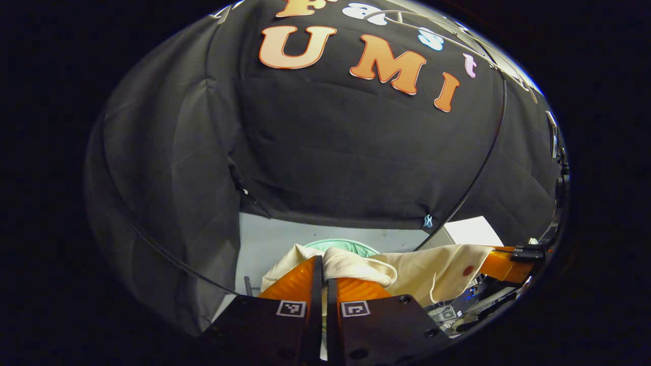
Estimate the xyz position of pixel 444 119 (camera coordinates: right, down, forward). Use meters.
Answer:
(0.580, -0.365, 0.572)

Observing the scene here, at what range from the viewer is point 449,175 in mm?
793

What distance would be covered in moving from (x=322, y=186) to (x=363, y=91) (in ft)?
1.96

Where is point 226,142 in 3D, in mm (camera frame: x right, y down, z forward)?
(-510, -253, 703)

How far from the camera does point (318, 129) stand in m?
0.69

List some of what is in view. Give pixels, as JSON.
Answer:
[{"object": "cream garment", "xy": [426, 272]}, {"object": "pale green laundry hamper", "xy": [346, 245]}]

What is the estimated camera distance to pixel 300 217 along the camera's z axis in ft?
3.62

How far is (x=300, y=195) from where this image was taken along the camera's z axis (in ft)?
3.22

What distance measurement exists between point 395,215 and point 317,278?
113.8cm

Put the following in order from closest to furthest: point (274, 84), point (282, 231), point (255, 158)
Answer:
1. point (274, 84)
2. point (255, 158)
3. point (282, 231)

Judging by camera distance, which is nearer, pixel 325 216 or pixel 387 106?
pixel 387 106

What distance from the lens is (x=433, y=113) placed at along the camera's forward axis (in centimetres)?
56.4

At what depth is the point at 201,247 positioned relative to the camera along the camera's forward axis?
562 millimetres

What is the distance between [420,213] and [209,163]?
1426 mm

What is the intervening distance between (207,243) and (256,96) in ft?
2.75

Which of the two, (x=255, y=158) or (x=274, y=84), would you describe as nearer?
(x=274, y=84)

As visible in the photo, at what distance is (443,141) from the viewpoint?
65.2 cm

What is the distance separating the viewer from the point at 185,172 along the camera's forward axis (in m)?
0.49
